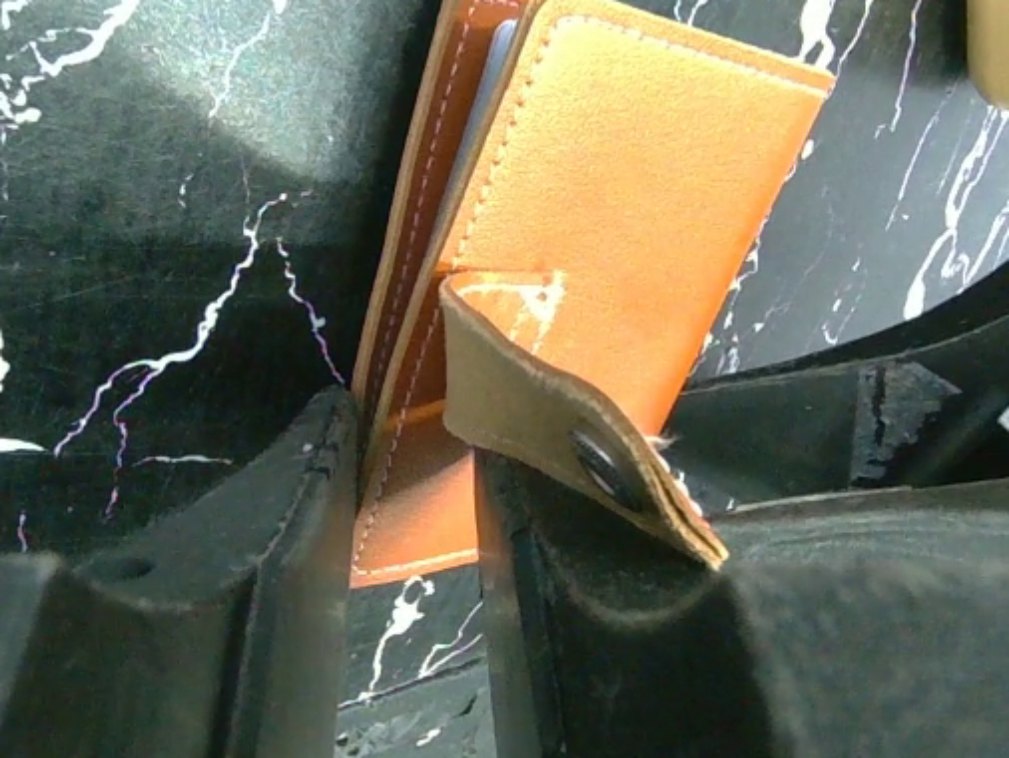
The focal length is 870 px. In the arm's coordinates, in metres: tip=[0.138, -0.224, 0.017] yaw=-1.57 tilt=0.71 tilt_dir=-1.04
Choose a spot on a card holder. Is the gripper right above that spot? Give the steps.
Card holder: at (565, 256)
Going straight down, the gripper lands at: (409, 411)
Gap right in the image: about 0.022 m
Gap up in the image: about 0.028 m
Image right, in the arm's axes = (cos(yaw), sin(yaw)) = (cos(-1.57), sin(-1.57)) = (0.001, -1.000)
Image up, in the arm's axes = (-sin(yaw), cos(yaw)) = (1.000, 0.001)
Move = gap right * image right + gap up * image up = 0.022 * (0.001, -1.000) + 0.028 * (1.000, 0.001) = (0.028, -0.022) m
Target = tip + move = (0.138, -0.224) + (0.028, -0.022) = (0.166, -0.246) m
Length of the move = sqrt(0.028^2 + (-0.022)^2) = 0.036 m
Lined up (within 0.02 m)? 0.036 >= 0.02, so no
